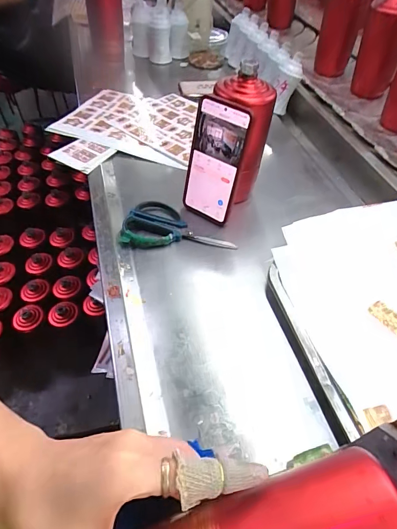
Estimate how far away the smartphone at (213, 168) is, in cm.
49.8
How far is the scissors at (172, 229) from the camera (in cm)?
51.5
